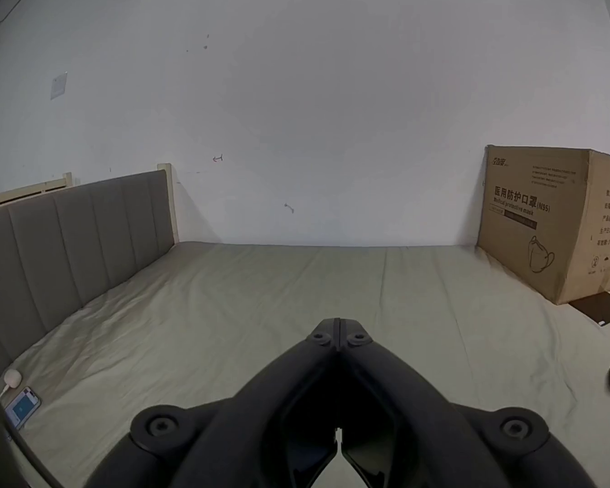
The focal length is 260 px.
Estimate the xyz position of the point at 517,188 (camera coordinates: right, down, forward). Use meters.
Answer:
(0.831, -0.194, 0.761)

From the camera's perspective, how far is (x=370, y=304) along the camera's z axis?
70.5 cm

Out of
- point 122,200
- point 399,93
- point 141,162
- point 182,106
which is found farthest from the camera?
point 141,162

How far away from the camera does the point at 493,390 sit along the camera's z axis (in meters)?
0.361

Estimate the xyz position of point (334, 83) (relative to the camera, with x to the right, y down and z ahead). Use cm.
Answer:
(10.9, -67.7, 94.1)

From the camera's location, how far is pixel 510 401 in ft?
1.059

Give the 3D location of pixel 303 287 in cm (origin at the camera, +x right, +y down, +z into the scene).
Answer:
(-0.5, 13.9, 81.9)

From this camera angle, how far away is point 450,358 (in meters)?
0.471

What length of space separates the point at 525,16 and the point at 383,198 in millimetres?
1355

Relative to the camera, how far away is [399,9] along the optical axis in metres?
0.766

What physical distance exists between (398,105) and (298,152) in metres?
0.487

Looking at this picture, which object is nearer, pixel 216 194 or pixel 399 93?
pixel 399 93

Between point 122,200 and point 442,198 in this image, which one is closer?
point 122,200

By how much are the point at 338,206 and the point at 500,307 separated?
0.768 meters

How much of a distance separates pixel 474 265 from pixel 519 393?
655 mm

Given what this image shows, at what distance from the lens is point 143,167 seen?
3.788ft

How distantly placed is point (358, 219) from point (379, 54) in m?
0.754

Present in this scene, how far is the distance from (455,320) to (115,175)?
1686mm

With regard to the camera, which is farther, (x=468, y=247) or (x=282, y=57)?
(x=468, y=247)

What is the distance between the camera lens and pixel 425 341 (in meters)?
0.540

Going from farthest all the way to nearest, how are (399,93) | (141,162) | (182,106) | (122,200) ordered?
(141,162), (182,106), (399,93), (122,200)

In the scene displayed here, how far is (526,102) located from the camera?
2.681 ft

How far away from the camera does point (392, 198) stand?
42.90 inches
